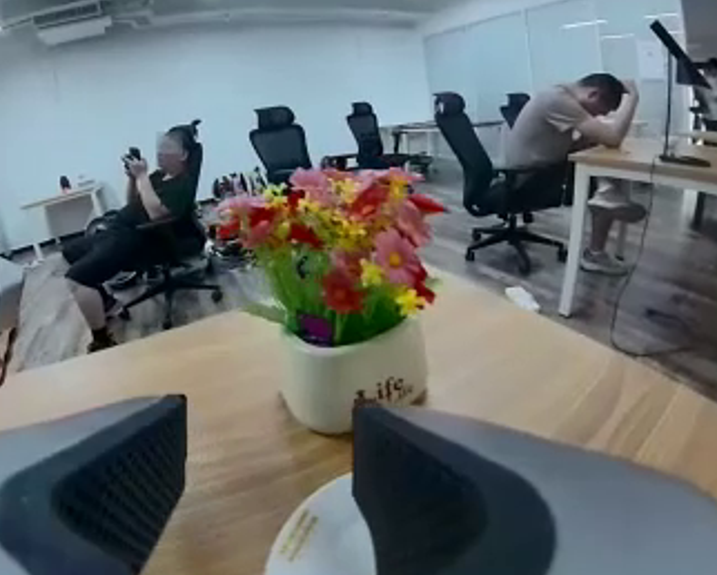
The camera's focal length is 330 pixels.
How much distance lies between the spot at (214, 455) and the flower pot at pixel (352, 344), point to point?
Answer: 0.14 metres
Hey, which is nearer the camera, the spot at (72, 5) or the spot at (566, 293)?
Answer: the spot at (566, 293)
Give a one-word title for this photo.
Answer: Office
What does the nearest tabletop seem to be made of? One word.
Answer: Wood
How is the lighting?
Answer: Bright and fairly even
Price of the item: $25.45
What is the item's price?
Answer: The item's price is $25.45.
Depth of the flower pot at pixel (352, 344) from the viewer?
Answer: 0.24 metres
